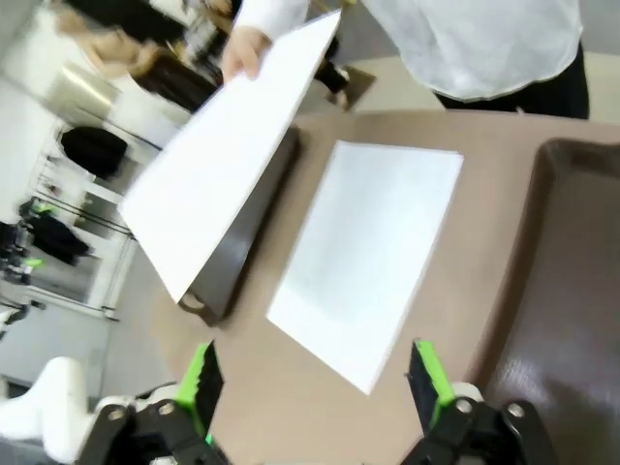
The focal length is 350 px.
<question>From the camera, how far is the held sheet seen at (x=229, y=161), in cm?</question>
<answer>Approx. 32.3 centimetres</answer>
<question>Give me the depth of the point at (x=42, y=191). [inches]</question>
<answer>Approx. 123.5 inches</answer>
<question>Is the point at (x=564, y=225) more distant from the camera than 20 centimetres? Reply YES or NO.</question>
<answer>YES</answer>
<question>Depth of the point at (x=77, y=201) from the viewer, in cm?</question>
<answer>Approx. 345.0 centimetres</answer>
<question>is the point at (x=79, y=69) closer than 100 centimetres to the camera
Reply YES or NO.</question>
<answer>NO</answer>
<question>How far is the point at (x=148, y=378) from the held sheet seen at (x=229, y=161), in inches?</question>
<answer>Approx. 123.0 inches</answer>
